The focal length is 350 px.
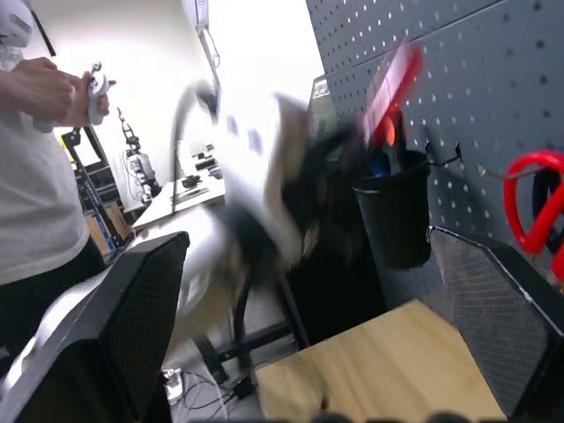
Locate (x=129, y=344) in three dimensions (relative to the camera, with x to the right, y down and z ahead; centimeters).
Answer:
(-2.9, 2.6, 6.8)

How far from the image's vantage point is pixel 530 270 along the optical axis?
7.1 cm

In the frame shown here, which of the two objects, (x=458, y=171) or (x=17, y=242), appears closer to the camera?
(x=458, y=171)

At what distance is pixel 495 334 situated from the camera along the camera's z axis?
0.242ft

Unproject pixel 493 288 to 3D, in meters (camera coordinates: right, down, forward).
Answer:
(0.046, 0.017, 0.074)

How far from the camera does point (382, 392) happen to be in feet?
1.39

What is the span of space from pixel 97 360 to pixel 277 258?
0.449 feet

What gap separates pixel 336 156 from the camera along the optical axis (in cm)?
22.9

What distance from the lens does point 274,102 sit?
0.482 ft

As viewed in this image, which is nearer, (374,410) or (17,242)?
(374,410)

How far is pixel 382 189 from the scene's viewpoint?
13.79 inches

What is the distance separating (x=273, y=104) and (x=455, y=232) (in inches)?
3.52

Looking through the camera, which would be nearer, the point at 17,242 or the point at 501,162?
the point at 501,162

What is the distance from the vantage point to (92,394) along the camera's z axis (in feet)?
0.20

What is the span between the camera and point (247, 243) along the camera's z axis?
19.0 cm

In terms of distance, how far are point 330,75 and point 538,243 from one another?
428mm

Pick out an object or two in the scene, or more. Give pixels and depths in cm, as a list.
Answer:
- person [36,177]: 73.5 cm

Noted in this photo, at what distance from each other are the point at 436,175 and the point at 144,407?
387mm
